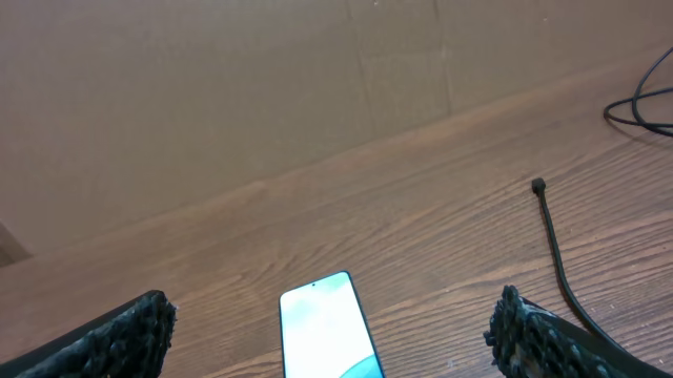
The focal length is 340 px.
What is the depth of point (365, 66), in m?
0.581
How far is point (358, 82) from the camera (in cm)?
58.9
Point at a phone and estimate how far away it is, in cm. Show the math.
Location: (328, 342)
Edge pixels: (283, 351), (366, 323)
Span in the image = sqrt((366 - 283)**2 + (351 - 323)**2) = 88 px
True span ~ 7.4 cm
Depth = focal length * true span / span in the image = 340 * 7.4 / 88 = 28.6 cm
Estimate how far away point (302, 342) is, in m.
0.289
